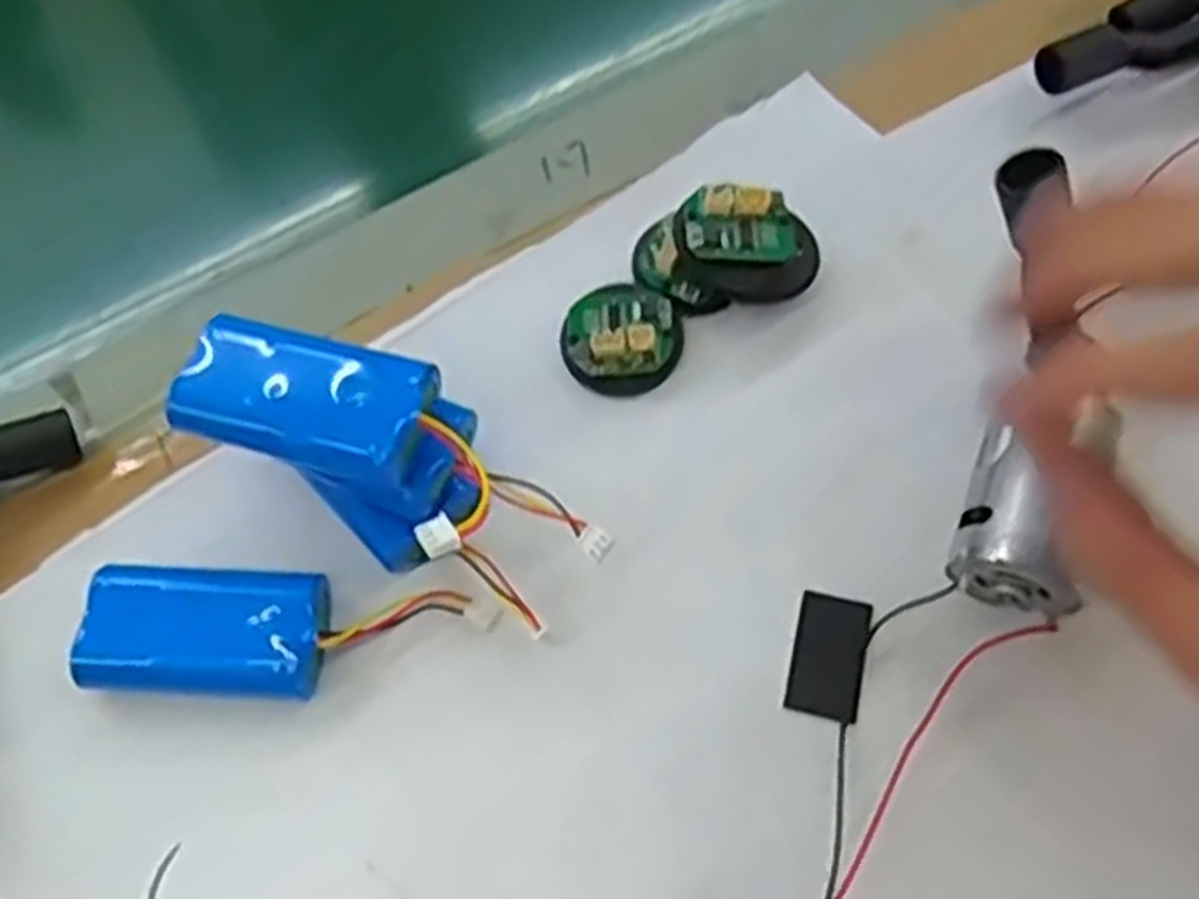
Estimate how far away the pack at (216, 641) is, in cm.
30.2
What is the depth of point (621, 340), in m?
0.331
